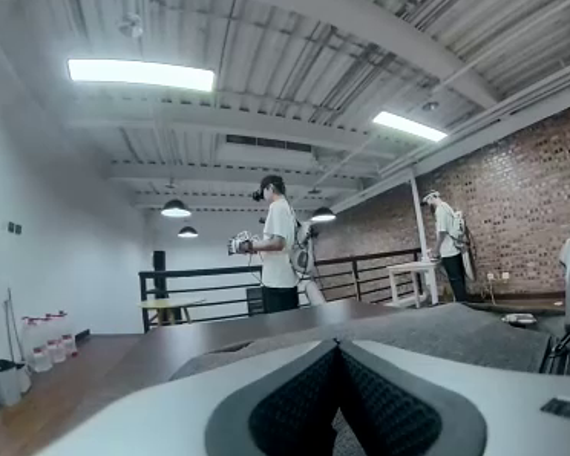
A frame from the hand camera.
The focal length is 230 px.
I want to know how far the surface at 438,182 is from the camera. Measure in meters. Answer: 3.537
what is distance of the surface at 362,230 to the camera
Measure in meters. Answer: 5.647
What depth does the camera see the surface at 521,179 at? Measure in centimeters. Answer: 214.4
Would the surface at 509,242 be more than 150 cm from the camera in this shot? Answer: yes
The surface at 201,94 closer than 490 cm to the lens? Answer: yes
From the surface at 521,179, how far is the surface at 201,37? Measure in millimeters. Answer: 4334
